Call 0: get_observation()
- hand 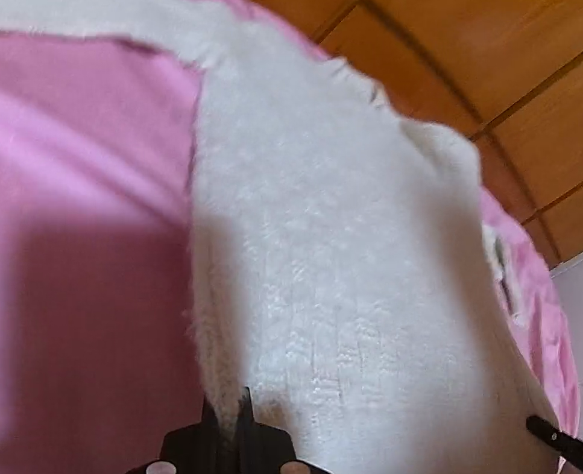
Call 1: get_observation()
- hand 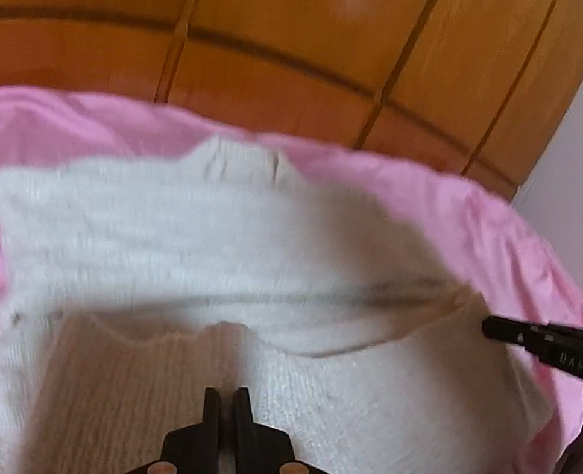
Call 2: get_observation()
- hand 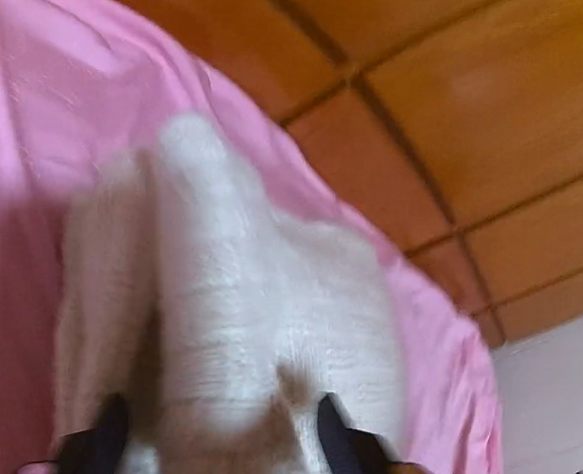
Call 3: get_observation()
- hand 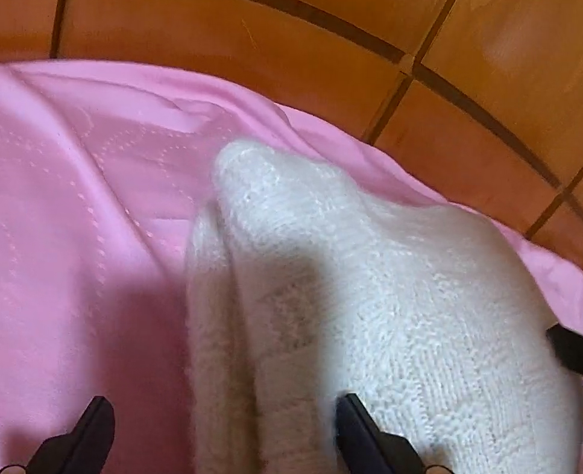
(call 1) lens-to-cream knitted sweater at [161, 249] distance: 0.21 m
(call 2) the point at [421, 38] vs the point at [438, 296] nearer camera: The point at [421, 38]
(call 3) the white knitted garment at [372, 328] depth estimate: 0.12 m
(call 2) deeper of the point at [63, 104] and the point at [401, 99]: The point at [401, 99]
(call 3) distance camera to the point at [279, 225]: 0.14 m
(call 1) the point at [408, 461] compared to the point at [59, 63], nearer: The point at [408, 461]
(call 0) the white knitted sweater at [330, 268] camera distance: 0.22 m
